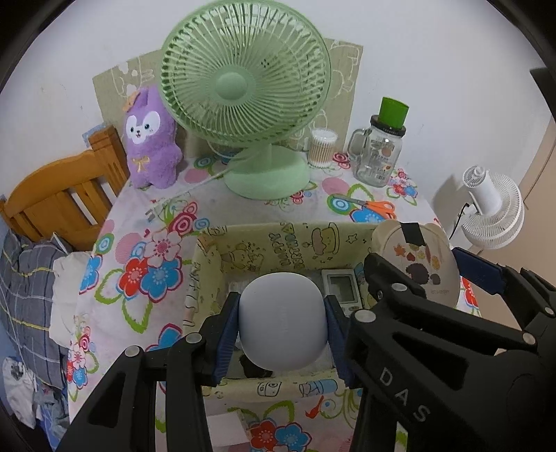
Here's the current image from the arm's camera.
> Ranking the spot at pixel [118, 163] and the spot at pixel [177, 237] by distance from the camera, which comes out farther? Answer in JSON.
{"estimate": "spot at pixel [118, 163]"}
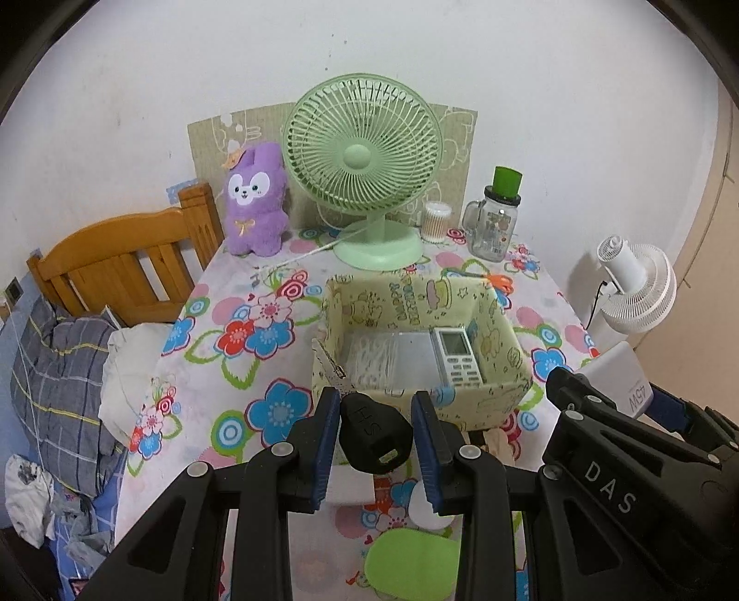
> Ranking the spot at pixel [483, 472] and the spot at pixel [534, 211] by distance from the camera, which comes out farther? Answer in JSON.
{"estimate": "spot at pixel [534, 211]"}
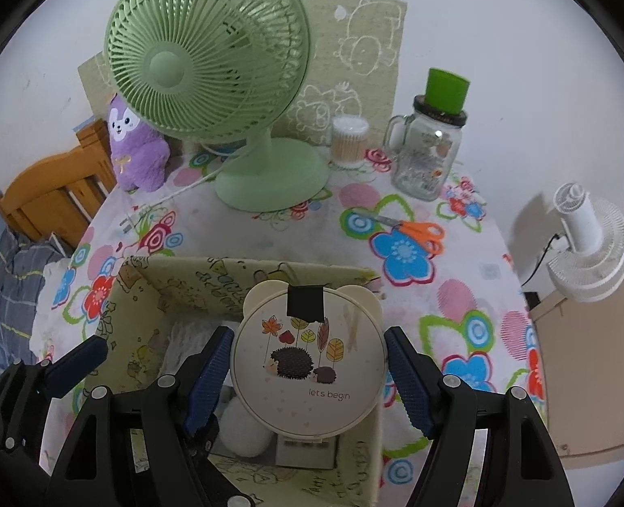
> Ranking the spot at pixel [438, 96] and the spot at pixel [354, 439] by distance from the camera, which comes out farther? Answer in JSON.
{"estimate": "spot at pixel [438, 96]"}
